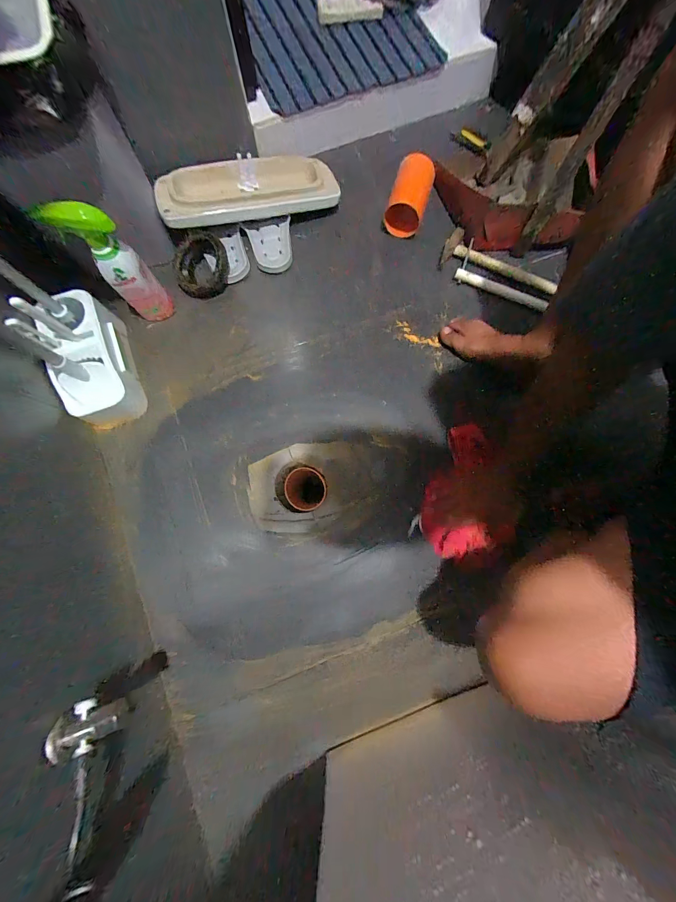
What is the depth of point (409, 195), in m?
0.633
